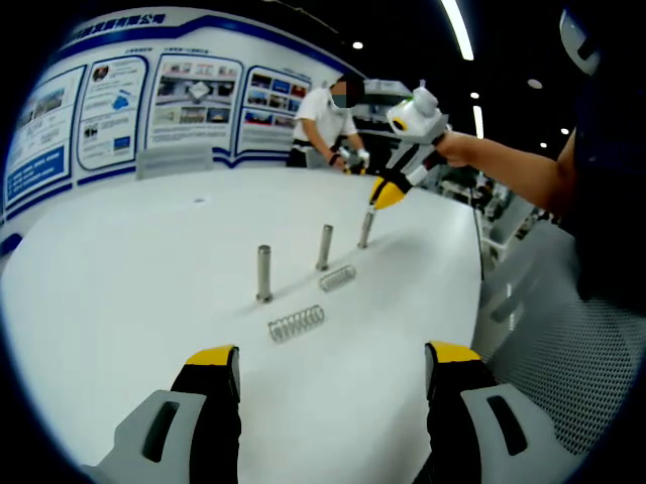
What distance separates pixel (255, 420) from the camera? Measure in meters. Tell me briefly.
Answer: It's roughly 0.099 m from the lens.
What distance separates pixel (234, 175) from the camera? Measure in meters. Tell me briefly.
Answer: It's roughly 0.836 m from the lens.
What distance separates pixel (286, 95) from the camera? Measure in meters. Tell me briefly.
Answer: It's roughly 2.153 m from the lens.
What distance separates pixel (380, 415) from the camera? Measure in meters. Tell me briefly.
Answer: It's roughly 0.114 m from the lens.
